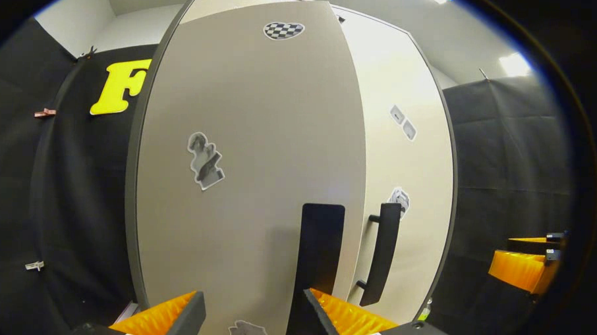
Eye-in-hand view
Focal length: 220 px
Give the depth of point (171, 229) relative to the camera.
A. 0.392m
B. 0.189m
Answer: B
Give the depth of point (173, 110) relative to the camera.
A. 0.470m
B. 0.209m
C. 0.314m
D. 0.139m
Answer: B
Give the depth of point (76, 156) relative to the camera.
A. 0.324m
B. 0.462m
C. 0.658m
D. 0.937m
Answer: B
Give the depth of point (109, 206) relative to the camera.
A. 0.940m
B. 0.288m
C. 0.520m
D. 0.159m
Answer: C
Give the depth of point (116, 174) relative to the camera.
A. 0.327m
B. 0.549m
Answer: B
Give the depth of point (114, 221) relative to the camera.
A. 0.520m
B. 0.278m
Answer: A
